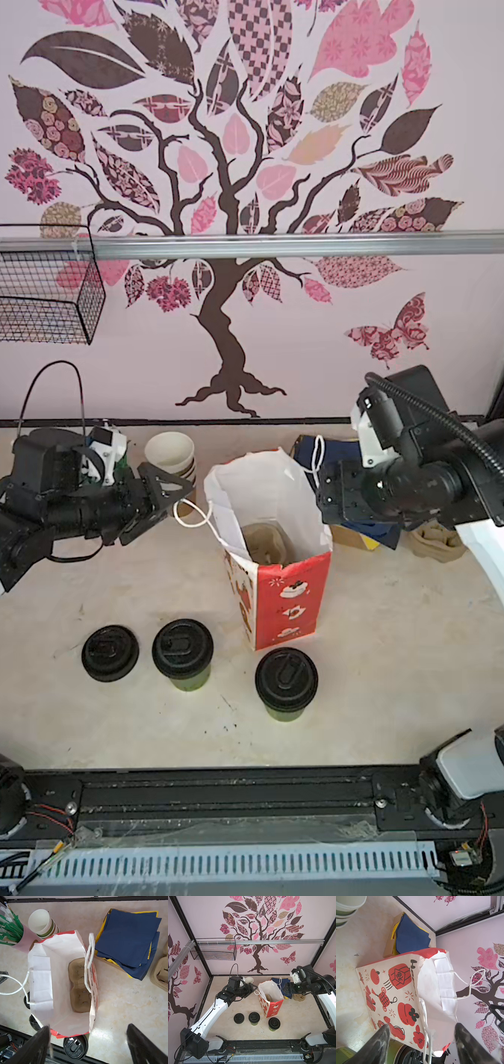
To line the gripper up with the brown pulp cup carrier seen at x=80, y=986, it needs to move 27 mm left.
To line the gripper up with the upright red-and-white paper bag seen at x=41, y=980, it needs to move 116 mm left.
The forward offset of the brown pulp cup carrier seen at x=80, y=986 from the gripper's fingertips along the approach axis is 289 mm.
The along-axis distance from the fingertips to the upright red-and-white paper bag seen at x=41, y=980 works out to 151 mm.
